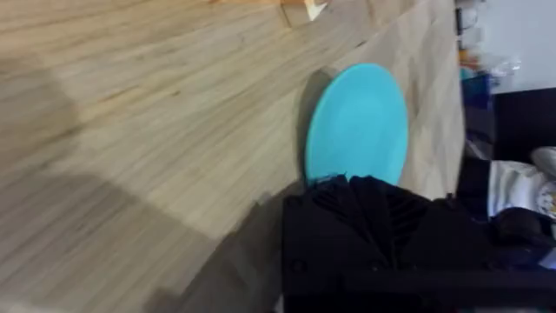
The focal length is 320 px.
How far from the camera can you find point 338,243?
135 millimetres

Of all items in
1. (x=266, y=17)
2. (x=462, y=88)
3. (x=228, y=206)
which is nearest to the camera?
(x=228, y=206)

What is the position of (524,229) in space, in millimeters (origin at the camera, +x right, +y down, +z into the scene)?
(393, 111, 499)

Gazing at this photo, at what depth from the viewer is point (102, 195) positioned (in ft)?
0.320

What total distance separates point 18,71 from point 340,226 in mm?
127

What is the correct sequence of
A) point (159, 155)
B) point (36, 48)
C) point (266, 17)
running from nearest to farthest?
point (36, 48) → point (159, 155) → point (266, 17)

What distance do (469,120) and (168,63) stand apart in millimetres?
1694

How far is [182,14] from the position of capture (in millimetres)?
125

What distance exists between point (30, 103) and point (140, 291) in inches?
2.61

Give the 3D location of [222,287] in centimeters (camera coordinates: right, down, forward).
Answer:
(-2.3, 5.5, 13.7)

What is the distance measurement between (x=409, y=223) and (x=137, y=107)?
0.127m

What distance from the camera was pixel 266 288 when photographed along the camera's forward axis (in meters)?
0.161

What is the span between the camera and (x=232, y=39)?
14.7 centimetres

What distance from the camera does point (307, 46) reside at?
203mm

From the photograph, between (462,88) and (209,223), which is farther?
(462,88)

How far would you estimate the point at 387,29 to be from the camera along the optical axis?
346 mm

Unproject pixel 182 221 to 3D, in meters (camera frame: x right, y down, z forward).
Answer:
(-0.036, 0.023, 0.121)

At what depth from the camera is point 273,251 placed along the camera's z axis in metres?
0.167

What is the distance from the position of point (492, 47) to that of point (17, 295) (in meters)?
2.630

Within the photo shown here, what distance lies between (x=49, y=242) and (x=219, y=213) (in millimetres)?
63

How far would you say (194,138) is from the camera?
5.00 inches

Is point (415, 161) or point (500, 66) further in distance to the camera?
point (500, 66)

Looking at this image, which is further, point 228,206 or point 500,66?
point 500,66
